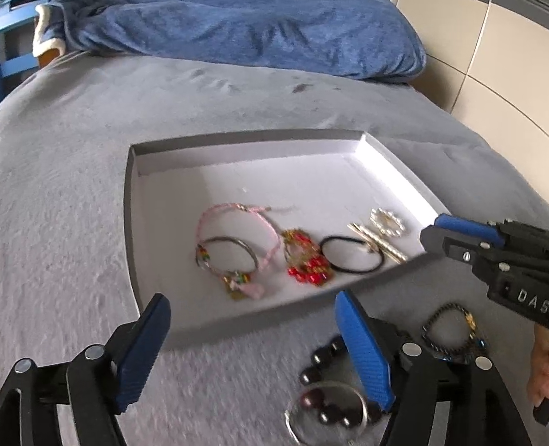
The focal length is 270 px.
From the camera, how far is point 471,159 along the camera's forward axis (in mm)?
504

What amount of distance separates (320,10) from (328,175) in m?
0.863

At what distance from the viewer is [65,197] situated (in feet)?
0.683

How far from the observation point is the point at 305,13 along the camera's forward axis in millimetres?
766

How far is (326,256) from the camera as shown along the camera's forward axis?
22.3 centimetres

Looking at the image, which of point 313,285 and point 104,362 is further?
point 313,285

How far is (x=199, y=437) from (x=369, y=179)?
312 mm

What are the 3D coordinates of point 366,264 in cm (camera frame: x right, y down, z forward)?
(8.0, 3.5, 22.5)

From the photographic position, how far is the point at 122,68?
0.521m

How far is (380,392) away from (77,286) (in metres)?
0.194

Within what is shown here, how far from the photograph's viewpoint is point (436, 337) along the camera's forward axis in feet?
0.601

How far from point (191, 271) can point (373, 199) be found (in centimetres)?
20.9

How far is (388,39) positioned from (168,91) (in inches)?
31.43

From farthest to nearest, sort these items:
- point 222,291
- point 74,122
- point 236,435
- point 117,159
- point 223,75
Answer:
1. point 223,75
2. point 74,122
3. point 117,159
4. point 222,291
5. point 236,435

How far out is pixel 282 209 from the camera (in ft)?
0.831

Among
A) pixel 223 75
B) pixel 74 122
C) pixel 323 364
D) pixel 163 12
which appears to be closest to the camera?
pixel 323 364

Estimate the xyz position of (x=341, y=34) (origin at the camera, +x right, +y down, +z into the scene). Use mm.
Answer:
(243, -649, 766)

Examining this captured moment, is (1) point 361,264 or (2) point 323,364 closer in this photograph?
(2) point 323,364

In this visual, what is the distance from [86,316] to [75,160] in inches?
8.03

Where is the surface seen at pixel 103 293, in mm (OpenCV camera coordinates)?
(-117, 49, 158)

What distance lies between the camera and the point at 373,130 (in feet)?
1.527

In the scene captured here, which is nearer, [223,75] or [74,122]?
[74,122]

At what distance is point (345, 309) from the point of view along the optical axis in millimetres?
107
